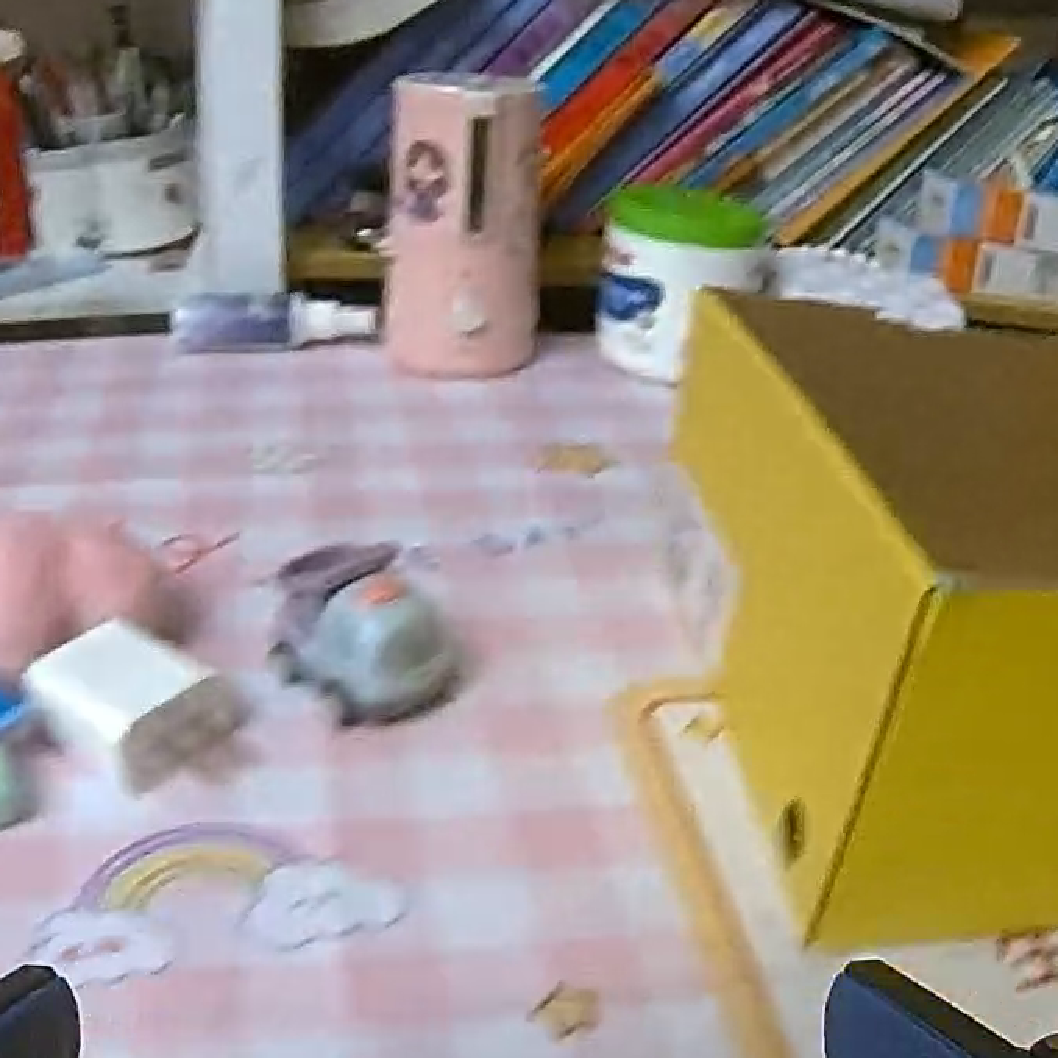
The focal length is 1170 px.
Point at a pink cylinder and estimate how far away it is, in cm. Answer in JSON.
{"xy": [462, 227], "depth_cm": 57.7}
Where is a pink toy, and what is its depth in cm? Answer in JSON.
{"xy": [41, 585], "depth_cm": 36.6}
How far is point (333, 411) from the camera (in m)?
0.587
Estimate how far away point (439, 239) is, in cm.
58.4
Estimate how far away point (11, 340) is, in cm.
69.5
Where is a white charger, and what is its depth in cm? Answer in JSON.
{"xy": [134, 702], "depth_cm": 33.9}
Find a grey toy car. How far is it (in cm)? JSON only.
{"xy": [369, 640], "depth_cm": 36.2}
